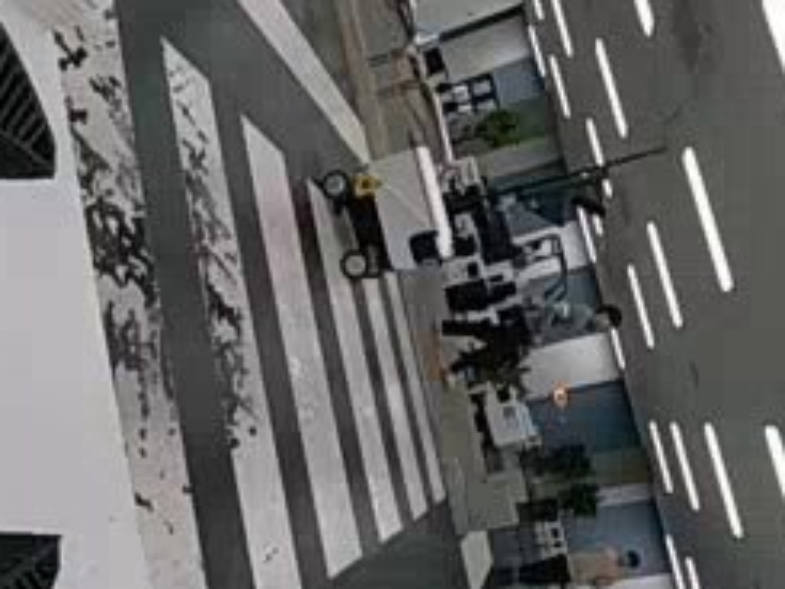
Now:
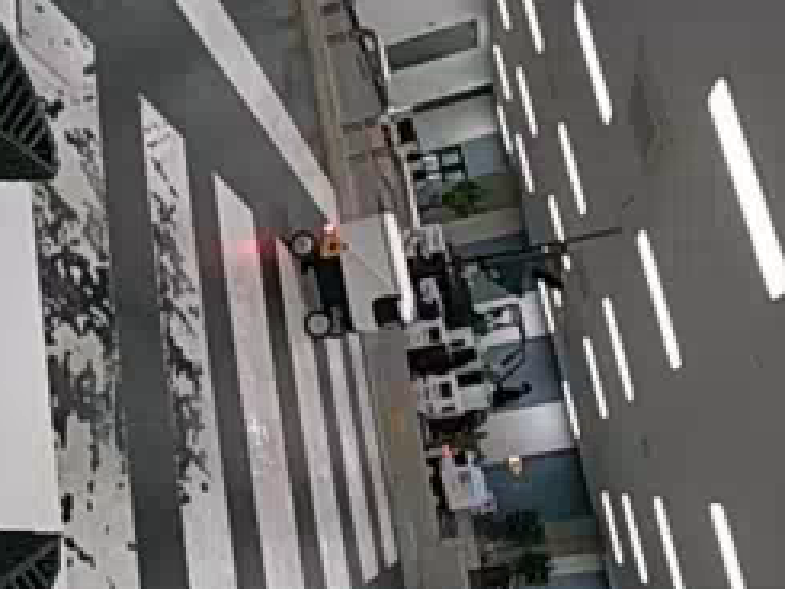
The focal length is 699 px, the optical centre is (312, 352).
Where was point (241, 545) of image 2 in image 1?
[292, 486]
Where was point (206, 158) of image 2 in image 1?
[233, 100]
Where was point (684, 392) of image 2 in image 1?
[736, 315]
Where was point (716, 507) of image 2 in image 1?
[771, 431]
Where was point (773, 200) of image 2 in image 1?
out of view
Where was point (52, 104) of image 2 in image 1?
[75, 51]
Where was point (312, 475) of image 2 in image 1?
[357, 416]
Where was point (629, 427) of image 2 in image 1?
[677, 355]
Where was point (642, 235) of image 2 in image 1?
[688, 152]
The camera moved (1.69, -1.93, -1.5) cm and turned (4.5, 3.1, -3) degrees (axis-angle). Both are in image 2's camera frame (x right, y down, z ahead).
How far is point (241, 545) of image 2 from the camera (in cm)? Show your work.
Match in image 1: (292, 486)
Lens distortion: small
Without the rotation = (292, 486) rotated by (-4.5, -3.1, 3) degrees = (245, 542)
Disparity in x = 245 - 241 = 4 px, too small to triangulate
Depth by eye ≈ 287.2 cm
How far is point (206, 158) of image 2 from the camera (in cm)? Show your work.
Match in image 1: (233, 100)
Lens distortion: small
Without the rotation = (233, 100) rotated by (-4.5, -3.1, 3) degrees = (209, 154)
Disparity in y = 154 - 158 = -4 px, too small to triangulate
Depth by eye ≈ 344.5 cm
